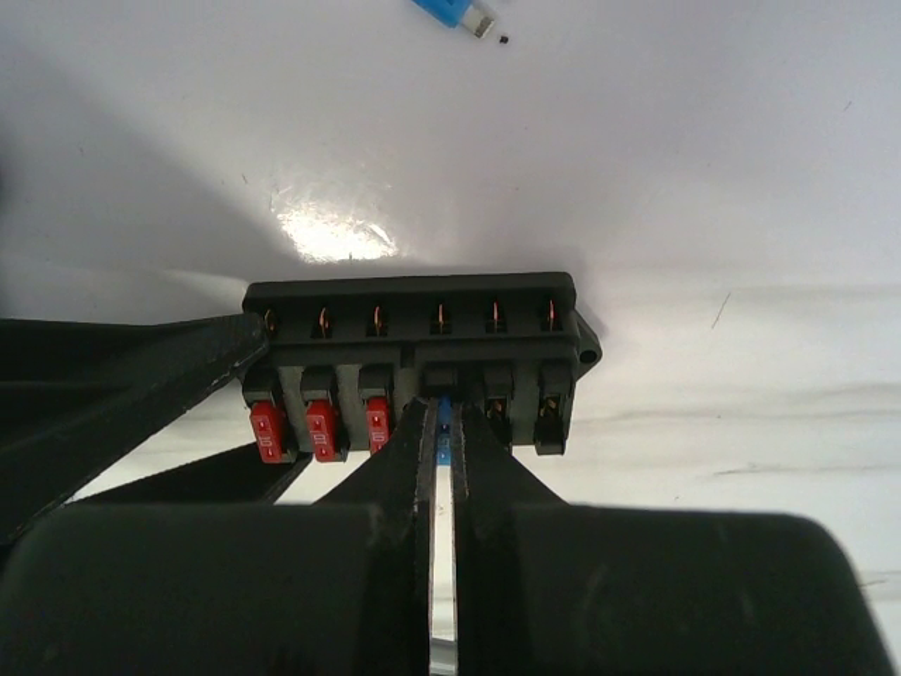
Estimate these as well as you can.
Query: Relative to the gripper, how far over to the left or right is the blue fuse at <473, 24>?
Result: Right: 0.010 m.
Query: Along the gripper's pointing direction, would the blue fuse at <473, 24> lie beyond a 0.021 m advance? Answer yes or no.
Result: Yes.
